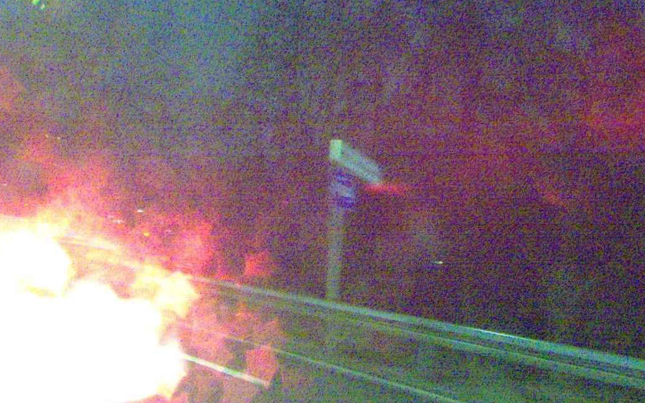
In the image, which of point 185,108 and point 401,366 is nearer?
point 401,366

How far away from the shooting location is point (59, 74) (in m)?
18.8

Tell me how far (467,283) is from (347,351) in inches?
752

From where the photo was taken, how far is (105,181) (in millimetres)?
21884

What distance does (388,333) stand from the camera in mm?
8566

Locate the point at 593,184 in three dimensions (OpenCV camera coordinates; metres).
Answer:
(8.01, -0.45, 19.69)

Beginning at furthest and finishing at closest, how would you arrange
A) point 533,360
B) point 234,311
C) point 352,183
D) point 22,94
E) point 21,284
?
point 22,94 → point 234,311 → point 352,183 → point 533,360 → point 21,284

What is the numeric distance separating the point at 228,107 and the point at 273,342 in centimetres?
1676

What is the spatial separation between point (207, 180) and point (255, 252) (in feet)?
96.3

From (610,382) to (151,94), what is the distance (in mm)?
19066

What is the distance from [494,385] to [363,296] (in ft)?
11.4

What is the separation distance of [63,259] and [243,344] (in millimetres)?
6258

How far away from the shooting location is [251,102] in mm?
21513

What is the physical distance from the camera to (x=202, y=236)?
138 feet

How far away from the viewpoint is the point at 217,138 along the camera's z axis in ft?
89.1

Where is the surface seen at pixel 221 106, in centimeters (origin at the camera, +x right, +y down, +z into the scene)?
(-411, -367, 2481)

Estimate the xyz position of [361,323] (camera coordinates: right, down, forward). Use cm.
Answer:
(54, 166, 881)

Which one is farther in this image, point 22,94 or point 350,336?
point 22,94

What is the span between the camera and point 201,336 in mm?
9451

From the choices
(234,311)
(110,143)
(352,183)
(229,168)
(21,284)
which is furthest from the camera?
(229,168)

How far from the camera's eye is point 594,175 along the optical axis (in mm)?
19104

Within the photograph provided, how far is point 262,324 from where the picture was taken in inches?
461

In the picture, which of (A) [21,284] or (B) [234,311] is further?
(B) [234,311]
